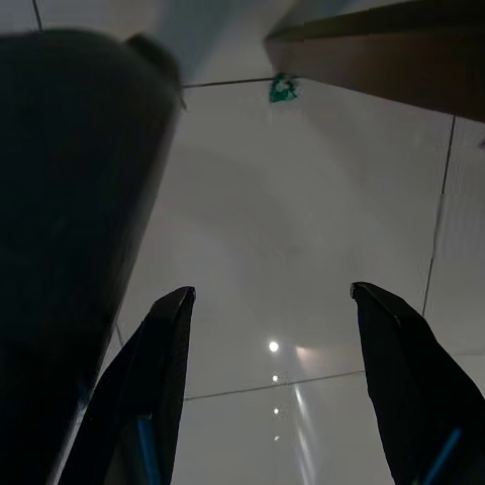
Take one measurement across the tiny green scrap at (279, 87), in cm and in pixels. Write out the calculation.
Physical size ≈ 4.0 cm
Edge pixels: (270, 87), (296, 87)
Size in the image = 296 - 270 = 26 px
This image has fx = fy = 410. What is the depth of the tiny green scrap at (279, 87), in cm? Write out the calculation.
Distance = focal length * physical size / size in the image = 410 * 4.0 / 26 = 63.1 cm
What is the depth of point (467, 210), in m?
0.799
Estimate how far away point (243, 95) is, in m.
0.608
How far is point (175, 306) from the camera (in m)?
0.096
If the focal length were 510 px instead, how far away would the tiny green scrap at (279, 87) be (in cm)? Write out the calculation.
Distance = focal length * physical size / size in the image = 510 * 4.0 / 26 = 78.5 cm
